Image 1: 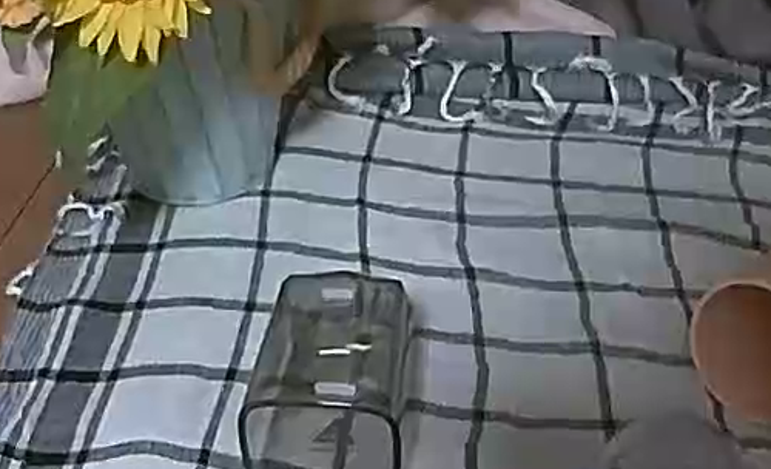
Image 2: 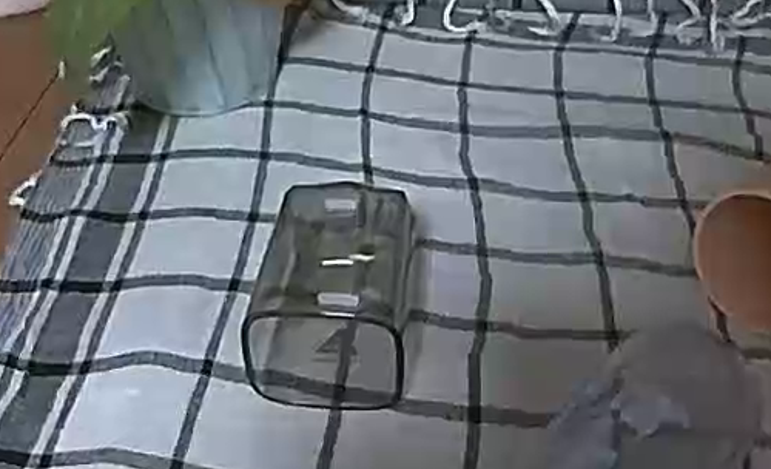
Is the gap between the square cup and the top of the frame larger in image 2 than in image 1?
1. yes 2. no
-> 2
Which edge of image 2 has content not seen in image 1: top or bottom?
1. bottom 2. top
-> 1
